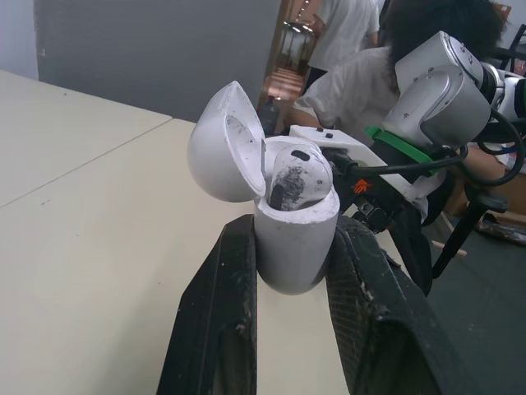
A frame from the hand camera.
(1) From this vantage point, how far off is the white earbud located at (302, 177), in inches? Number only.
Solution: 3
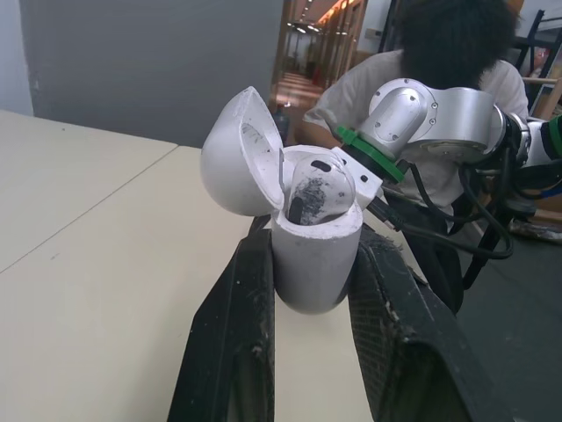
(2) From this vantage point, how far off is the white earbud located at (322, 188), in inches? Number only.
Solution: 3
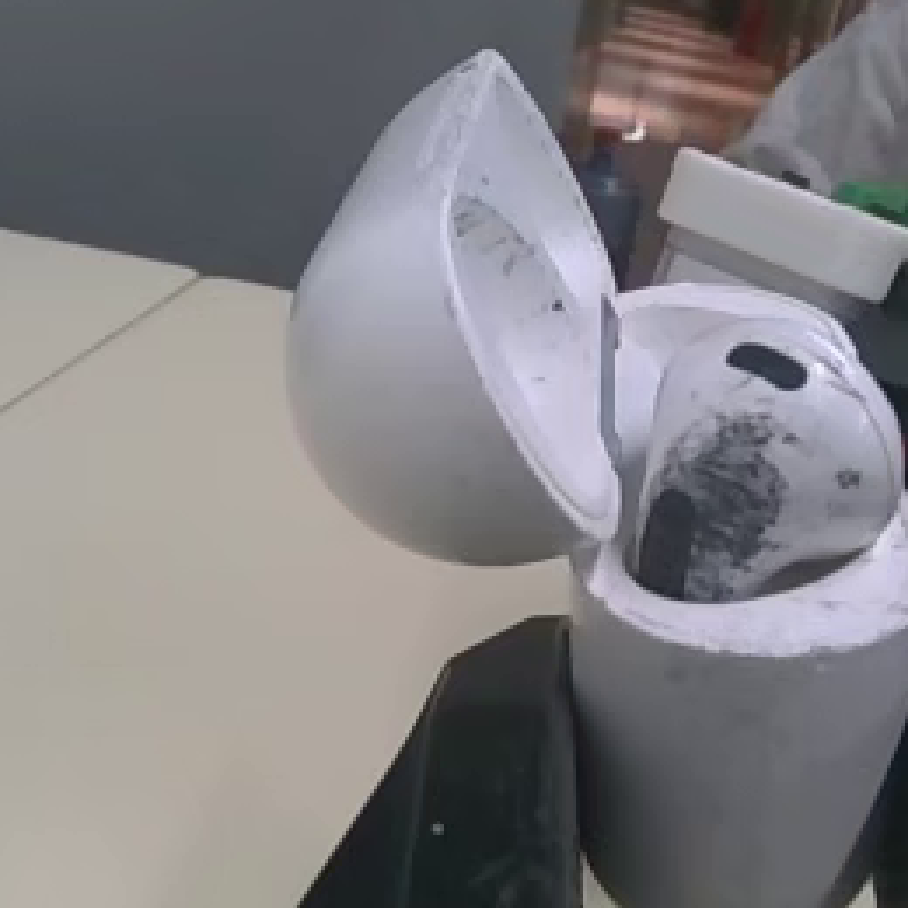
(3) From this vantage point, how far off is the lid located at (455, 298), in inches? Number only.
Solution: 3
